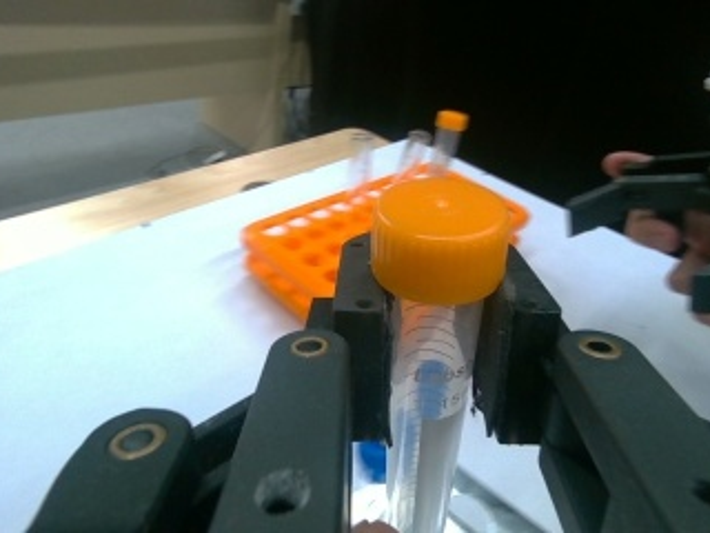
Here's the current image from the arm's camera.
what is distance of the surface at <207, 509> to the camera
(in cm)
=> I'd say 6.3 cm.
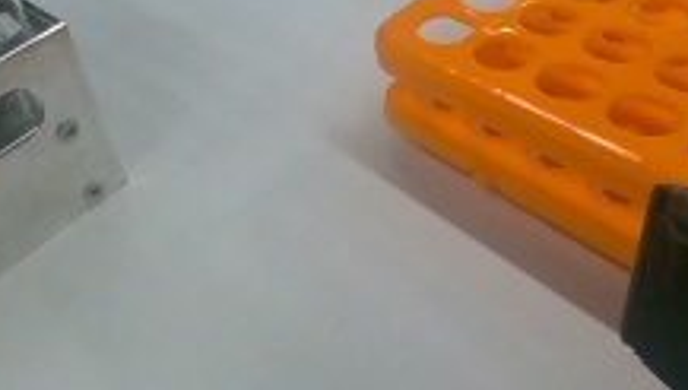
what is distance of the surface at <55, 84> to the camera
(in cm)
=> I'd say 21.7 cm.
